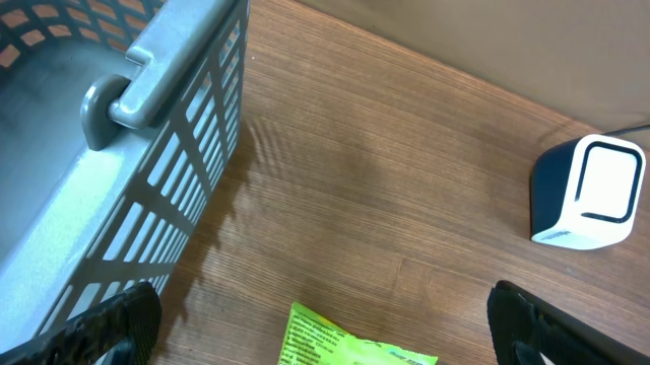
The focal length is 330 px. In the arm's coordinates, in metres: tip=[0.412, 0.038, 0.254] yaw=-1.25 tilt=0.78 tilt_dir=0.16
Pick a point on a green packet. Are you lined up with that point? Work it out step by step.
Green packet: pixel (317, 345)
Going straight down, the gripper lands at: (283, 292)
Offset right in the image ≈ 0.033 m
Offset up in the image ≈ -0.048 m
Image right, in the arm's axes = (cos(yaw), sin(yaw)) = (cos(-1.25), sin(-1.25)) = (0.315, -0.949)
Image up, in the arm's axes = (-sin(yaw), cos(yaw)) = (0.949, 0.315)
Move = offset right × image right + offset up × image up = 0.033 × (0.315, -0.949) + (-0.048) × (0.949, 0.315) = (-0.035, -0.046) m
Goal = tip + move = (0.412, 0.038) + (-0.035, -0.046) = (0.377, -0.008) m
Length of the move = √((-0.035)² + (-0.046)²) = 0.058 m
Lined up (within 0.02 m)? 0.058 ≥ 0.02, so no
